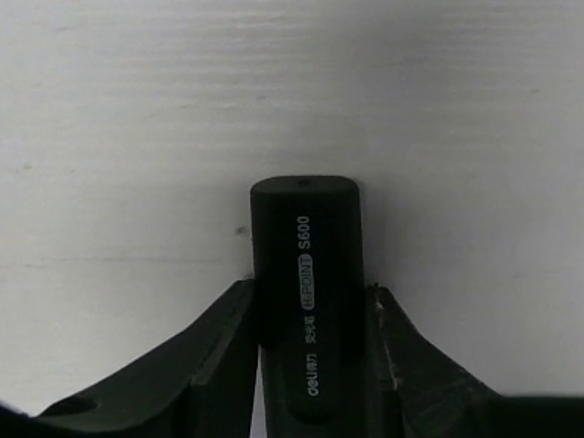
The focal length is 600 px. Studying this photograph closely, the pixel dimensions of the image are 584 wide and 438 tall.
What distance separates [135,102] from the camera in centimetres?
13.0

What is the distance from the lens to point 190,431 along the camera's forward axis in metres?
0.073

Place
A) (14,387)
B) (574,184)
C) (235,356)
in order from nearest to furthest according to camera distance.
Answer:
(235,356), (574,184), (14,387)

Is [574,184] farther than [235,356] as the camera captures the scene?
Yes

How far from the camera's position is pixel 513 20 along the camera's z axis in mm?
114

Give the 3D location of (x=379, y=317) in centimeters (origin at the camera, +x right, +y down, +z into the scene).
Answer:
(1.7, 1.9, 11.4)

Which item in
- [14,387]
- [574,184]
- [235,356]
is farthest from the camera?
[14,387]

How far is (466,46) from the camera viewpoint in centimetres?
11.7

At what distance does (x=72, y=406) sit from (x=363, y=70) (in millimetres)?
83

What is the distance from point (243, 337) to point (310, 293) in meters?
0.020

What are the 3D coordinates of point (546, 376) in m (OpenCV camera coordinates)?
(0.068, 0.042, 0.154)

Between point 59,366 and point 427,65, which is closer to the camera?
point 427,65

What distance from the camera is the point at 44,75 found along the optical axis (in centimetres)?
12.9

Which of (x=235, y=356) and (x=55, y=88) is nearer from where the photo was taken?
(x=235, y=356)

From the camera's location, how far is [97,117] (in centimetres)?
13.3

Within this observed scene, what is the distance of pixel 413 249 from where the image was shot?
0.140 metres

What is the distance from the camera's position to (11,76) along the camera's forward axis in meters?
0.130

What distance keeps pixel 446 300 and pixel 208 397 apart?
8.1 centimetres

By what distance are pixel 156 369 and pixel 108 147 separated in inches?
2.49

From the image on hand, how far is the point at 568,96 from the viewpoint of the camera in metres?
0.120

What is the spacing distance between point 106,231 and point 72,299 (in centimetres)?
2.4

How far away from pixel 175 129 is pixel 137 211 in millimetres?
23

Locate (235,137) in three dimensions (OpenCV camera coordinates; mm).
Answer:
(-12, -18, 131)
